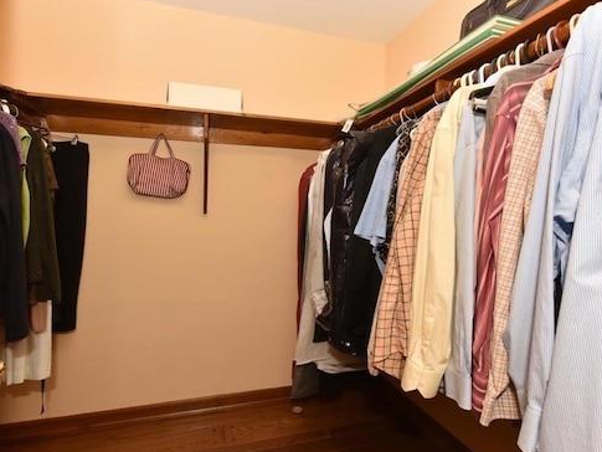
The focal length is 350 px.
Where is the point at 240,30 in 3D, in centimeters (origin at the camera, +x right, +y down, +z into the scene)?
(-35, -113, 203)

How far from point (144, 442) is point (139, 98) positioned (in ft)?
5.77

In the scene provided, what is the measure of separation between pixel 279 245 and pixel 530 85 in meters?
1.55

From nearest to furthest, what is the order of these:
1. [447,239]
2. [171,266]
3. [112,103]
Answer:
[447,239] → [112,103] → [171,266]

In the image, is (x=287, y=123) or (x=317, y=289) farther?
(x=287, y=123)

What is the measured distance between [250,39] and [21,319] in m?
1.78

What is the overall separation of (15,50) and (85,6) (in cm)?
40

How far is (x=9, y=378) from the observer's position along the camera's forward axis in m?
1.44

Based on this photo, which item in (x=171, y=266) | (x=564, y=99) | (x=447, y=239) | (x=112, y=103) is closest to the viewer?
(x=564, y=99)

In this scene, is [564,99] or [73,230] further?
[73,230]

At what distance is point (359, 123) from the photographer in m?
1.89

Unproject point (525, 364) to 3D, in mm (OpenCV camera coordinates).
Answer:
(426, 263, 674)

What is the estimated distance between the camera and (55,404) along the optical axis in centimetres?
178

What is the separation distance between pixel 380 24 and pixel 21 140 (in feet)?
6.30

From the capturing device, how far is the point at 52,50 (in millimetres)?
1726

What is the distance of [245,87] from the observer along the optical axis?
203cm

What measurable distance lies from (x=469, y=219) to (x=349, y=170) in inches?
23.8

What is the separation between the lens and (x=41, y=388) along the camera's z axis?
1759 millimetres

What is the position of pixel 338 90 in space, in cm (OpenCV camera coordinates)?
(23, -86, 223)

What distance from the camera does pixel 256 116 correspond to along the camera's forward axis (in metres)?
1.83

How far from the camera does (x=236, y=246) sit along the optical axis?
6.73ft

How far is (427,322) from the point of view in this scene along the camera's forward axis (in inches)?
34.1
